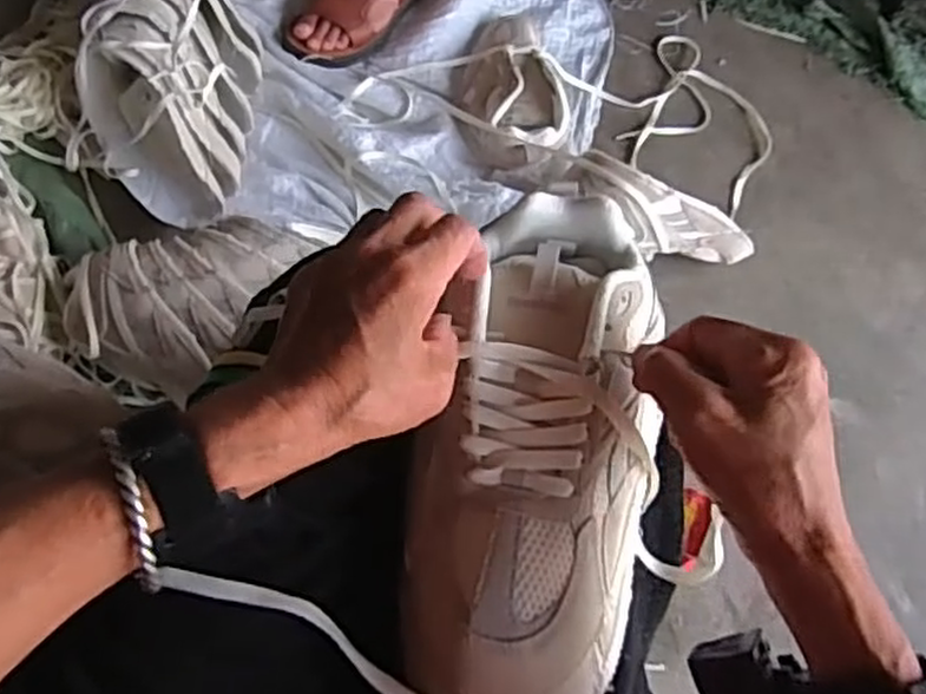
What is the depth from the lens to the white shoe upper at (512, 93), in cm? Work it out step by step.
Edges: (517, 15), (518, 190)
Actual size across the view ~ 25.3 cm
Apparent size = sqrt((518 - 517)**2 + (190 - 15)**2) = 175 px
Focal length ~ 840 px
Depth = focal length * actual size / apparent size = 840 * 25.3 / 175 = 121.4 cm
